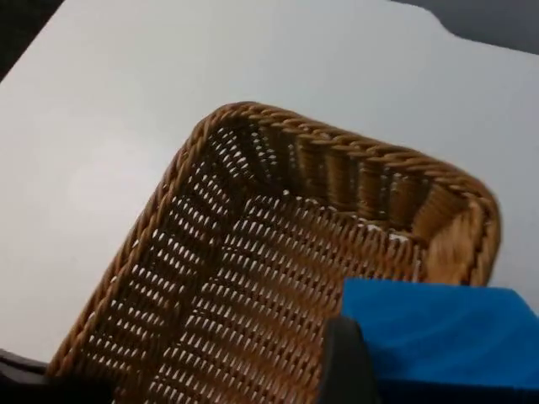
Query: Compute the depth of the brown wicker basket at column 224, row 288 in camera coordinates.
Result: around 43.0 cm
